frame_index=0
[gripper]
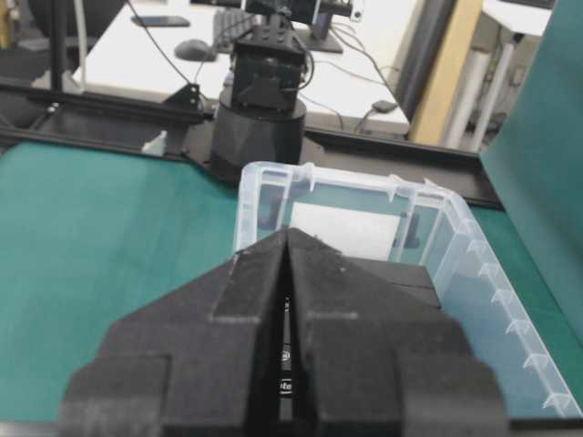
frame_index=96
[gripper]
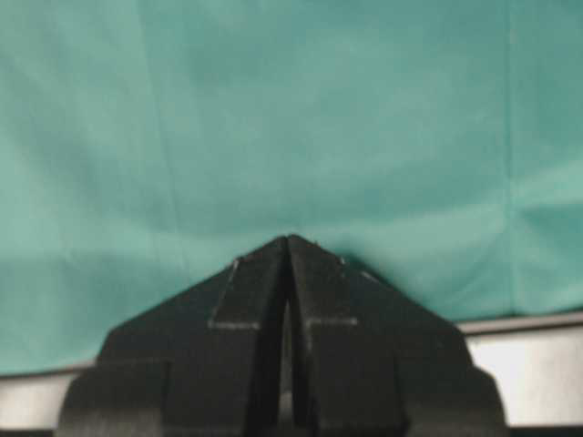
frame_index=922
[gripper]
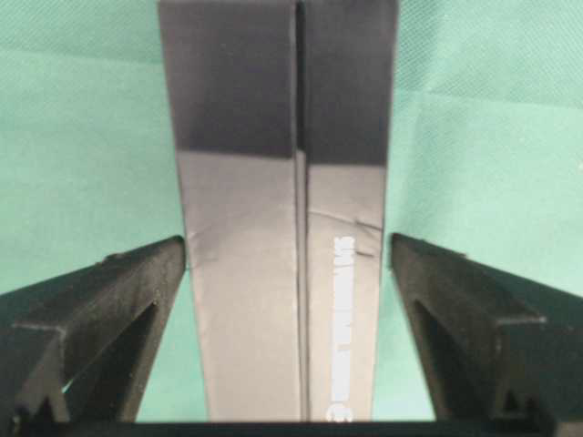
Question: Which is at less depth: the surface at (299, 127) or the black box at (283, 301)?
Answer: surface at (299, 127)

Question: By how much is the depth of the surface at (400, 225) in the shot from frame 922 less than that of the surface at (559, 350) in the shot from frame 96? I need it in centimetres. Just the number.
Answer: 20.4

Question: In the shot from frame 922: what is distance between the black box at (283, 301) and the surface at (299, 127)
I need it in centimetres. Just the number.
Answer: 5.1

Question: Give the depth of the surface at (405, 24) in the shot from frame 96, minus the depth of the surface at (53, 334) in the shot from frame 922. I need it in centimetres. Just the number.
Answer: 30.1

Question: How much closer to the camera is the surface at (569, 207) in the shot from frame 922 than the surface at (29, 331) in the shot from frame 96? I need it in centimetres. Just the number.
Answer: 22.1

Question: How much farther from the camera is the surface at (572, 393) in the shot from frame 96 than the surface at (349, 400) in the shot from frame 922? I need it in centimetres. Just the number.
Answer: 28.8

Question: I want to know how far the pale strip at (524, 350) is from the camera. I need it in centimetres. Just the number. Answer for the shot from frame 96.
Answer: 45.7

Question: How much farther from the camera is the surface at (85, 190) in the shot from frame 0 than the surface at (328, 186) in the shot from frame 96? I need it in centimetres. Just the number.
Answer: 29.6

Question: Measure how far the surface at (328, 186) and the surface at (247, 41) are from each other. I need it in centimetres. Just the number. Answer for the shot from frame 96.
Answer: 11.4

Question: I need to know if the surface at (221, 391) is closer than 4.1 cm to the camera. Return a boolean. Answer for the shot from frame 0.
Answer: false

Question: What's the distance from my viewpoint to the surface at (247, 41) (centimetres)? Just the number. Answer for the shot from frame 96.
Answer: 39.5

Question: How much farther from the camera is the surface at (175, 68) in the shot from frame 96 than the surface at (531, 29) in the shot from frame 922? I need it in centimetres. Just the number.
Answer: 18.8

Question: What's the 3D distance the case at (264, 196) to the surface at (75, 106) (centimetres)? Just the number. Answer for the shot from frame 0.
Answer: 52.0

